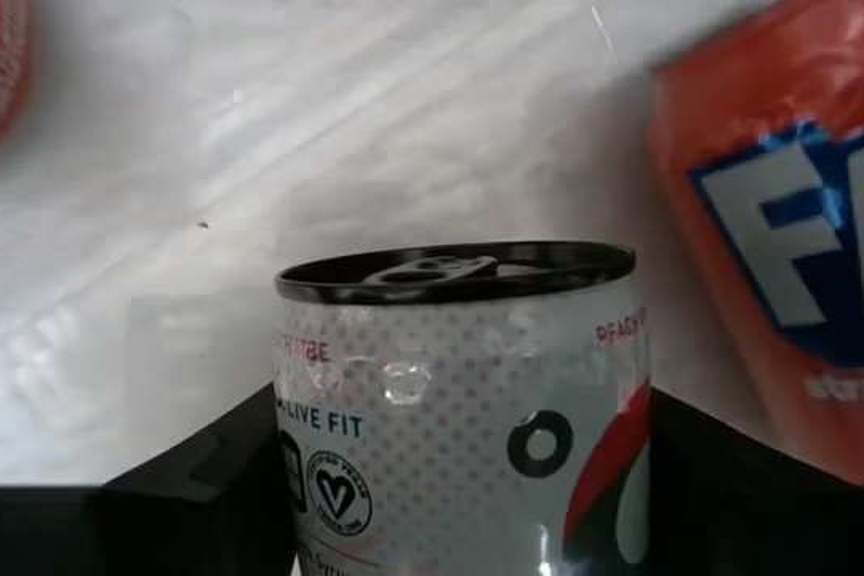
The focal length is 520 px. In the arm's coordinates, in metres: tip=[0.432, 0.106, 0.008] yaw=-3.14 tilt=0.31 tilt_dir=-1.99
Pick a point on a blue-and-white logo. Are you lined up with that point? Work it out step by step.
Blue-and-white logo: at (780, 240)
Going straight down, the gripper lands at: (439, 382)
Error right in the image ≈ 0.045 m
Error up in the image ≈ 0.029 m
Image right, in the arm's axes = (cos(yaw), sin(yaw)) = (cos(-3.14), sin(-3.14)) = (-1.000, -0.002)
Image up, in the arm's axes = (-sin(yaw), cos(yaw)) = (0.002, -1.000)
Move = error right * image right + error up * image up = 0.045 * (-1.000, -0.002) + 0.029 * (0.002, -1.000) = (-0.045, -0.029) m
Goal = tip + move = (0.432, 0.106) + (-0.045, -0.029) = (0.387, 0.077) m
Length of the move = sqrt((-0.045)^2 + (-0.029)^2) = 0.054 m
Lined up (within 0.02 m)? 0.054 >= 0.02, so no
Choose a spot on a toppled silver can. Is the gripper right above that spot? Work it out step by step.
Toppled silver can: at (460, 399)
Going straight down, the gripper lands at: (439, 382)
Error right in the image ≈ -0.009 m (measured parallel to the ground, though from here the point appears right of the landing spot)
Error up in the image ≈ 0.011 m (measured parallel to the ground, though from here the point appears below the landing spot)
Image right, in the arm's axes = (cos(yaw), sin(yaw)) = (cos(-3.14), sin(-3.14)) = (-1.000, -0.002)
Image up, in the arm's axes = (-sin(yaw), cos(yaw)) = (0.002, -1.000)
Move = error right * image right + error up * image up = -0.009 * (-1.000, -0.002) + 0.011 * (0.002, -1.000) = (0.009, -0.011) m
Goal = tip + move = (0.432, 0.106) + (0.009, -0.011) = (0.441, 0.095) m
Length of the move = sqrt(0.009^2 + (-0.011)^2) = 0.014 m
Lined up (within 0.02 m)? 0.014 < 0.02, so yes
